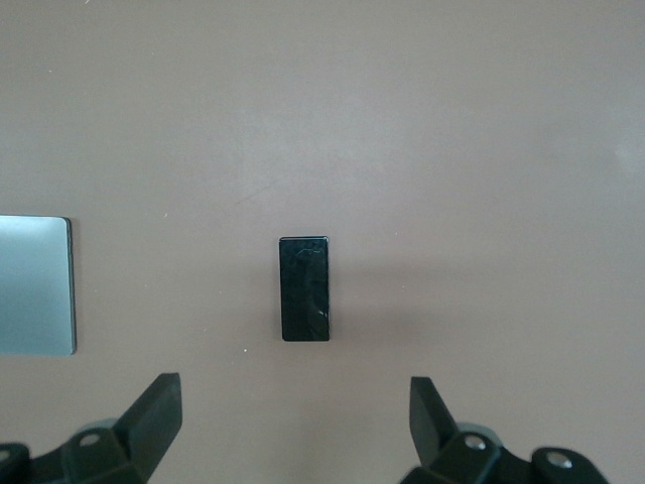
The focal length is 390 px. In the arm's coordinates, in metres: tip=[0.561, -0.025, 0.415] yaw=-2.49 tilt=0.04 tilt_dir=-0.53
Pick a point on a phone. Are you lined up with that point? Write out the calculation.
Phone: pixel (303, 254)
Spot straight below the gripper: (319, 261)
Gap right in the picture ~ -0.022 m
Gap up in the picture ~ 0.011 m
Picture right, in the arm's axes = (cos(yaw), sin(yaw)) = (cos(-2.49), sin(-2.49)) = (-0.795, -0.606)
Picture up, in the arm's axes = (-sin(yaw), cos(yaw)) = (0.606, -0.795)
Move = gap right * picture right + gap up * picture up = -0.022 * (-0.795, -0.606) + 0.011 * (0.606, -0.795) = (0.024, 0.005) m
Goal = tip + move = (0.561, -0.025) + (0.024, 0.005) = (0.585, -0.020) m
Length of the move = sqrt(0.024**2 + 0.005**2) = 0.025 m
Lined up (within 0.02 m)? 0.025 >= 0.02, so no
